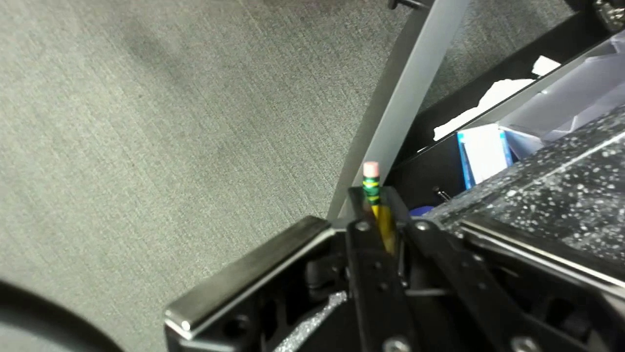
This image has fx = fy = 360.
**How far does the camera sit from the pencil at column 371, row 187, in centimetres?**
16.1 centimetres

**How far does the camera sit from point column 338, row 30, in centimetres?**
100.5 centimetres

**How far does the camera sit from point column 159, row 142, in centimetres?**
117.3 centimetres

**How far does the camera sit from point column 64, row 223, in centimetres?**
131.4 centimetres

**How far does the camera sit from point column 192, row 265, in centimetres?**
125.2 centimetres

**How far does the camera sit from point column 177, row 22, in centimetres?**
107.9 centimetres

